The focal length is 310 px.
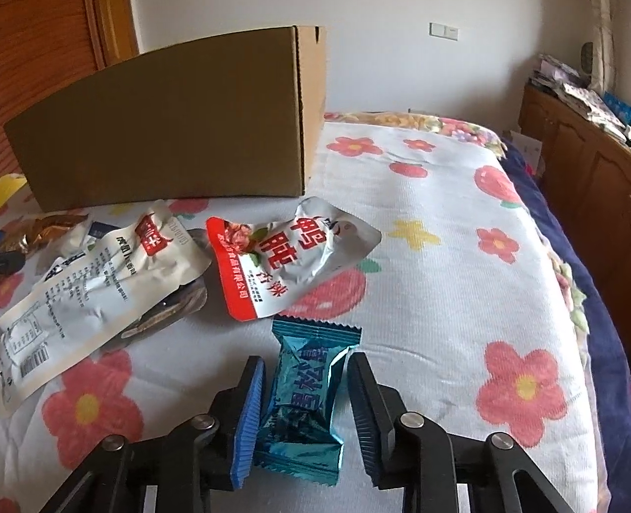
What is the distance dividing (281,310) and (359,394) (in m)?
0.064

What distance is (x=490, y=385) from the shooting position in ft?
0.366

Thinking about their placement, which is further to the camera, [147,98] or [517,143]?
[517,143]

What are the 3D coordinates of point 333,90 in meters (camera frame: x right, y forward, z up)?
(0.119, 1.690, 1.028)

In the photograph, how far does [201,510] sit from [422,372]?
104mm

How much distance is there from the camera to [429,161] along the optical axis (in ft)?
0.877

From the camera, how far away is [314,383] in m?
0.103

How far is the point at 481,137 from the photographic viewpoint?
0.950 metres

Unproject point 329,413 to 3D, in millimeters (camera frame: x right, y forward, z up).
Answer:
(5, 97, -54)

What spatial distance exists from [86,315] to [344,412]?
0.131 meters

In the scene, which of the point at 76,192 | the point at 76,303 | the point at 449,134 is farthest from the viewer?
the point at 449,134

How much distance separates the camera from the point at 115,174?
20.6 cm

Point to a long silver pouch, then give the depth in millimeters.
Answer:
(96, 285), 130 millimeters

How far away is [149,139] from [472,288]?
232 millimetres

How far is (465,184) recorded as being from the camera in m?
0.239

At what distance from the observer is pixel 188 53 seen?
0.141m

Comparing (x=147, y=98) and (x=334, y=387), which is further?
(x=147, y=98)

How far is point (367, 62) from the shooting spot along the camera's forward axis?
60.07 inches

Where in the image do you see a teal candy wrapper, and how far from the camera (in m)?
(309, 399), 0.099 m
